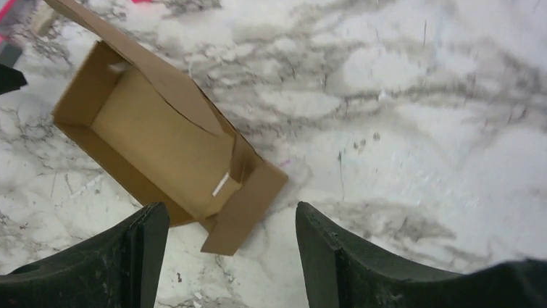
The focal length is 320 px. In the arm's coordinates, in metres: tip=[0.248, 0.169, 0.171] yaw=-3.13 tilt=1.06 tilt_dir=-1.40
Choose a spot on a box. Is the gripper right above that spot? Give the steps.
Box: pixel (164, 138)
Where the gripper would land: (283, 214)
Offset right in the picture ≈ -0.124 m
Offset up in the picture ≈ 0.081 m
Picture right, in the arm's axes = (cos(yaw), sin(yaw)) = (cos(-3.13), sin(-3.13)) = (-1.000, -0.012)
Picture up, in the arm's axes = (-sin(yaw), cos(yaw)) = (0.012, -1.000)
Move = offset right × picture right + offset up × picture up = -0.124 × (-1.000, -0.012) + 0.081 × (0.012, -1.000) = (0.125, -0.080) m
Goal = tip + move = (0.248, 0.169) + (0.125, -0.080) = (0.373, 0.089) m
Distance to move = √(0.125² + (-0.080)²) = 0.148 m
Lined up (within 0.02 m)? 0.148 ≥ 0.02, so no
